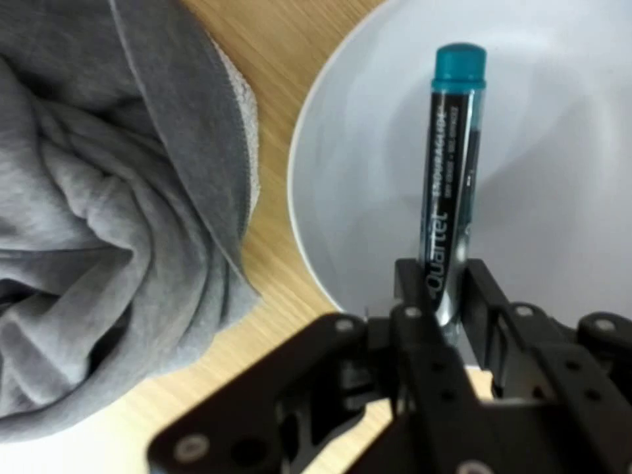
<question>At what distance from the camera does the marker at pixel <451, 181> appear?
(A) 8.3 in (B) 5.6 in (C) 3.8 in (D) 12.2 in</question>
<answer>(B) 5.6 in</answer>
<question>At what distance from the camera does the surface at <0, 58> appear?
(A) 8.4 in (B) 14.2 in (C) 3.0 in (D) 5.0 in</question>
<answer>(A) 8.4 in</answer>
<question>At what distance from the camera does the bowl at pixel <578, 184> appear?
(A) 16.2 in (B) 28.5 in (C) 9.1 in (D) 50.5 in</question>
<answer>(C) 9.1 in</answer>
<question>At what distance from the camera does the surface at <228, 293> appear?
(A) 5.3 in (B) 9.7 in</question>
<answer>(B) 9.7 in</answer>
